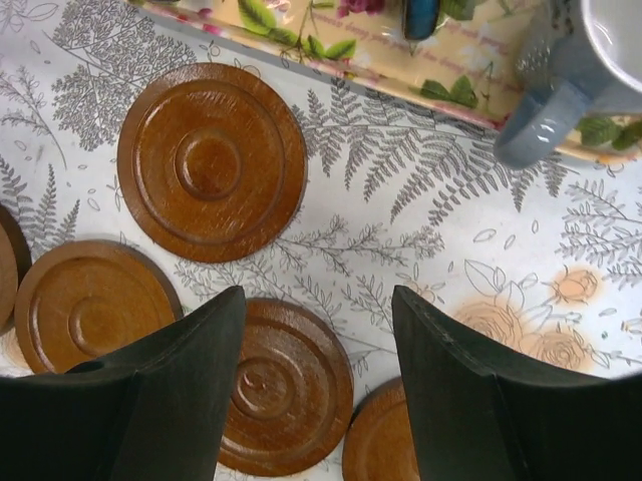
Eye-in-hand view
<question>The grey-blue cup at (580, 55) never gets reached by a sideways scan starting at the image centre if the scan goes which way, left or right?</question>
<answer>Left</answer>
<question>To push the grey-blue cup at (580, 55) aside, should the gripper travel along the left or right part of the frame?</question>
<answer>Right</answer>
